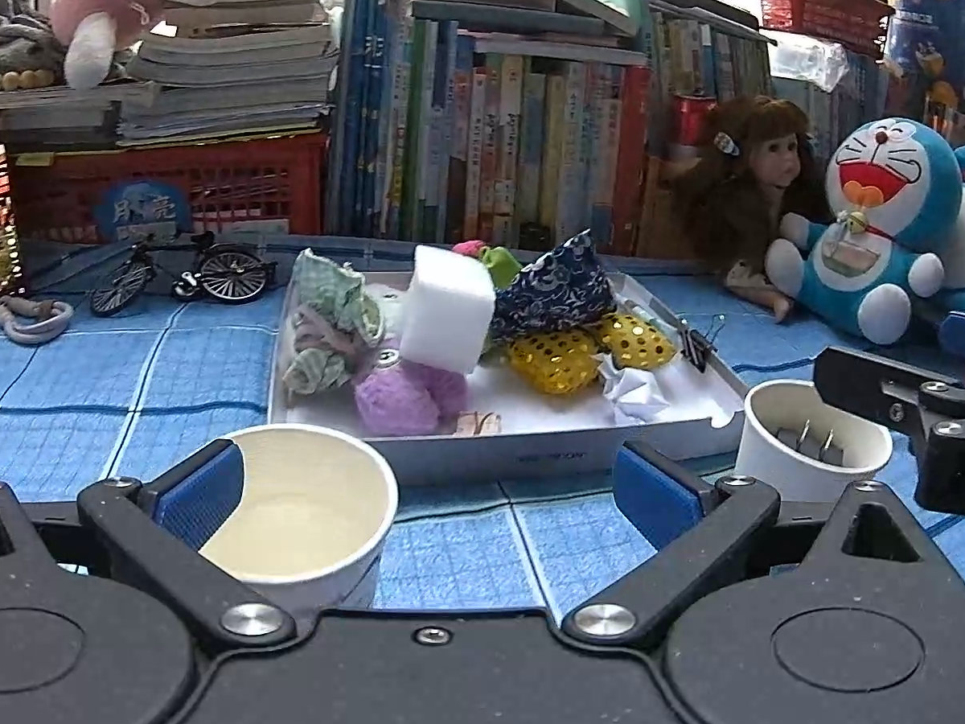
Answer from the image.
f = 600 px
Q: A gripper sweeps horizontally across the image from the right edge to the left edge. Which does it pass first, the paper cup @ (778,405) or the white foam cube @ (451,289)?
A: the paper cup
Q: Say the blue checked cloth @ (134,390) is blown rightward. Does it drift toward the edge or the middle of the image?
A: the middle
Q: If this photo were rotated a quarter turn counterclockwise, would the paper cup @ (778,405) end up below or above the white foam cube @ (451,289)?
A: above
